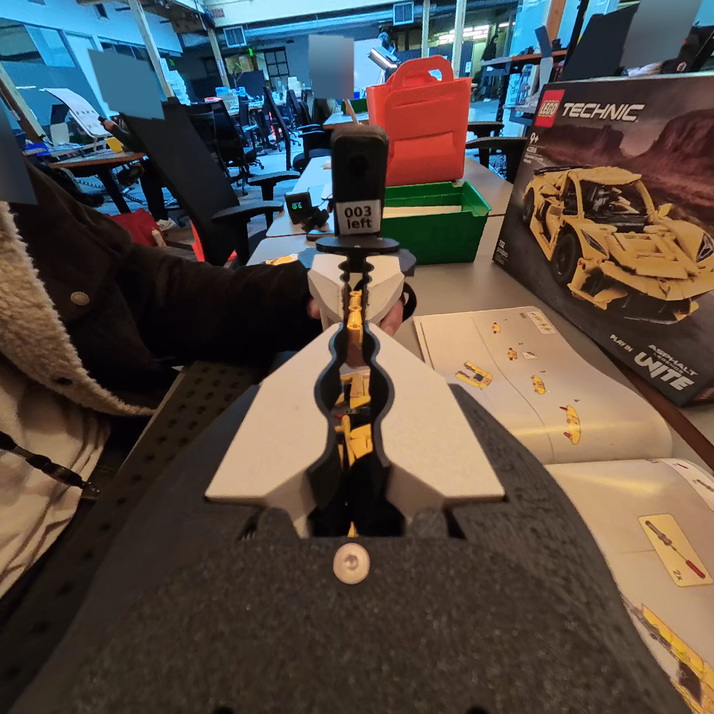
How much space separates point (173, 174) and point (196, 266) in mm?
839

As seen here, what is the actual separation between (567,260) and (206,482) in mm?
512

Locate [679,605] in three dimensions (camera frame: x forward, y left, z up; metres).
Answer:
(0.200, -0.216, -0.166)

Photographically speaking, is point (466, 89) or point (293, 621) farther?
point (466, 89)

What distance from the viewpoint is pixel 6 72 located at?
3748 mm

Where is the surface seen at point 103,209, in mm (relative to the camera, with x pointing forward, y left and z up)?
(3505, 2970, 1730)

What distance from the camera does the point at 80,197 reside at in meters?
3.507

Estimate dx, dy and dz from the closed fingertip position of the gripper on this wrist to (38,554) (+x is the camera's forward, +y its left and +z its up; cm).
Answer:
(13.2, 30.2, -20.3)

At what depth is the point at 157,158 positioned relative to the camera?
946 mm

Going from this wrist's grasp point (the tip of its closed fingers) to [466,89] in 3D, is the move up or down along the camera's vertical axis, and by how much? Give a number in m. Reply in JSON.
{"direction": "up", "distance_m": 0.760}

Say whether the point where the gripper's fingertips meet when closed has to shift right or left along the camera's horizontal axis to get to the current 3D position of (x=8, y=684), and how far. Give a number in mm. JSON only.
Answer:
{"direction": "left", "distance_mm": 216}

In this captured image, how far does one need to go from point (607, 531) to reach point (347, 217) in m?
0.333

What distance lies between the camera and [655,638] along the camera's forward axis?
192mm

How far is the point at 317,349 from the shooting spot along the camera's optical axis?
0.113 meters

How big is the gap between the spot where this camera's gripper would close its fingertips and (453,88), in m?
1.073

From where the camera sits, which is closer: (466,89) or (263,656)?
(263,656)

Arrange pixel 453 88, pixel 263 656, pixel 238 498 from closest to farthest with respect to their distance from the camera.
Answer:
1. pixel 263 656
2. pixel 238 498
3. pixel 453 88

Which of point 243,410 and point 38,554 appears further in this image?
point 38,554

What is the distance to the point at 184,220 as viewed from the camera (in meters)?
3.339

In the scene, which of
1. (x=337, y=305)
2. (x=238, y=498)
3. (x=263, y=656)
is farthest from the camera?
(x=337, y=305)

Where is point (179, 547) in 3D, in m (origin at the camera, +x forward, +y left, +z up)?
(0.055, 0.033, -0.035)

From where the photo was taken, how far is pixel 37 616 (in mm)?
211

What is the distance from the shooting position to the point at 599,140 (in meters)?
0.356

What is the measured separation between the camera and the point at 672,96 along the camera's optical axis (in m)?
0.285

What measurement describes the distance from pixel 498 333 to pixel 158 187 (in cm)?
371.7

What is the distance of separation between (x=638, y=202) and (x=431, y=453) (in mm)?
427

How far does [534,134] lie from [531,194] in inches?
3.21
